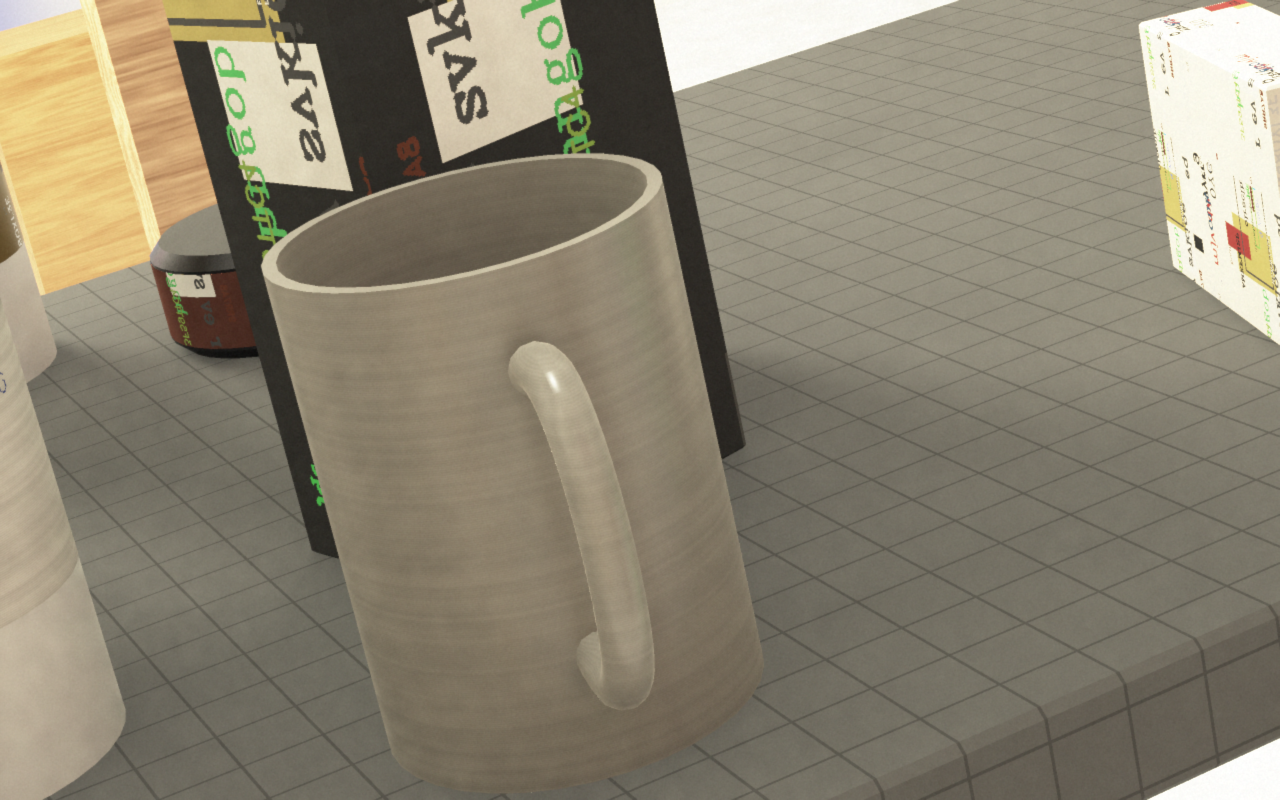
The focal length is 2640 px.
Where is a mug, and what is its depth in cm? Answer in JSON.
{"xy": [486, 480], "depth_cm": 50.1}
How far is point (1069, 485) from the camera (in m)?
0.611
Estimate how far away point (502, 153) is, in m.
0.611
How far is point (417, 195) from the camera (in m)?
0.561
